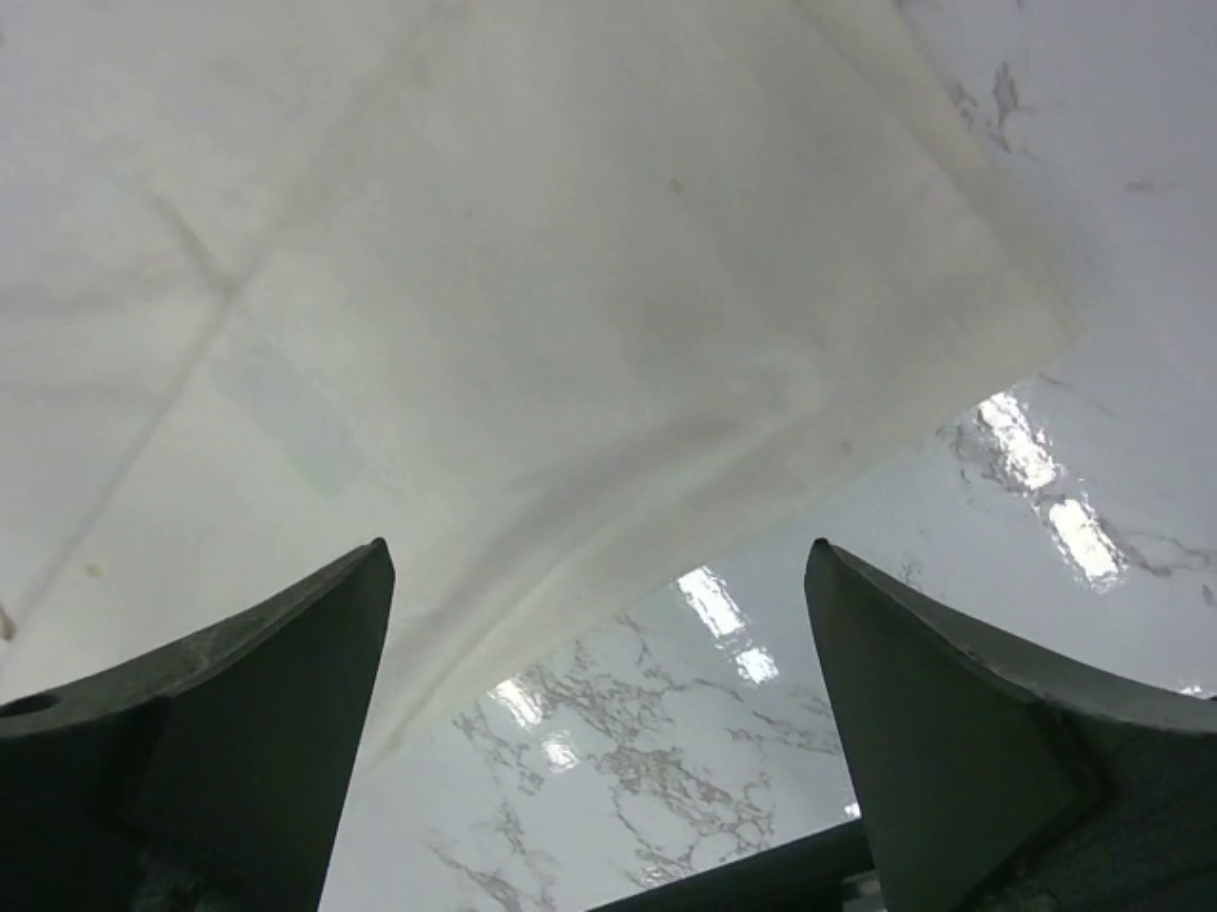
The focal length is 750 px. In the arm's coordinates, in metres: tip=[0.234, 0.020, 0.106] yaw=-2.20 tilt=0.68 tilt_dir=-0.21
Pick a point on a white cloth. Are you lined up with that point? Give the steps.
White cloth: at (611, 276)
Going straight down, the gripper lands at: (685, 457)
Error right in the image ≈ -0.022 m
Error up in the image ≈ 0.054 m
Image right, in the arm's axes = (cos(yaw), sin(yaw)) = (cos(-2.20), sin(-2.20)) = (-0.589, -0.808)
Image up, in the arm's axes = (-sin(yaw), cos(yaw)) = (0.808, -0.589)
Move = error right × image right + error up × image up = -0.022 × (-0.589, -0.808) + 0.054 × (0.808, -0.589) = (0.057, -0.014) m
Goal = tip + move = (0.234, 0.020) + (0.057, -0.014) = (0.291, 0.006) m
Distance to move = √(0.057² + (-0.014)²) = 0.059 m
Lined up (within 0.02 m)? 0.059 ≥ 0.02, so no
